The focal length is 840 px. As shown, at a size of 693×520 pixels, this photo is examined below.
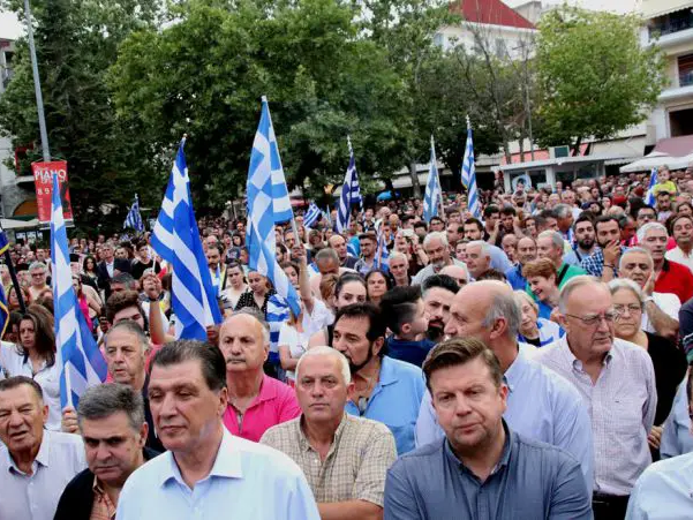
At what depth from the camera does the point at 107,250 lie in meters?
15.8

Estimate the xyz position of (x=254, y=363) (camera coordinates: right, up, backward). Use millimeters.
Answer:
(-517, -582, -4722)

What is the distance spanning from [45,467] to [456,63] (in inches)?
1686

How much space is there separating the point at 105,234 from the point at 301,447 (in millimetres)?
37396

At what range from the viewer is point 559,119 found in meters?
42.3

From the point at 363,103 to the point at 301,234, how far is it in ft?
63.3

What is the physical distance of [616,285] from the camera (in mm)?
5109

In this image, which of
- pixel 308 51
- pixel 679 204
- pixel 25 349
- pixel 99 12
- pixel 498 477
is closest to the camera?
pixel 498 477

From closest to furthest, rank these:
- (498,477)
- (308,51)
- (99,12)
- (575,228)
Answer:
(498,477)
(575,228)
(308,51)
(99,12)

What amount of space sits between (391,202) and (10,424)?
118 feet

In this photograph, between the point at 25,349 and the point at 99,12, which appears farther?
the point at 99,12

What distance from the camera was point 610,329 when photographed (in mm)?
4139

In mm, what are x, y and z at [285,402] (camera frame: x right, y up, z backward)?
(-339, -793, -4671)

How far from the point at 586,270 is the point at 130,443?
5.68 metres

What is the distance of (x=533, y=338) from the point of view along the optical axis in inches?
222

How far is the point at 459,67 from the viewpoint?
148 feet

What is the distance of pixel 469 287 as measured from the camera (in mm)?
3970

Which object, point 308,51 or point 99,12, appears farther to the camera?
point 99,12

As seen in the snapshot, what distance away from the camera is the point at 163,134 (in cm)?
3330

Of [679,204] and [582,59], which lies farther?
[582,59]

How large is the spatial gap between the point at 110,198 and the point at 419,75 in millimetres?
16661

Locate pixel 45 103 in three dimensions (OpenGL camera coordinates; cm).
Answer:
(-1329, 692, -3716)

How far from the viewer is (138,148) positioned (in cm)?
3720
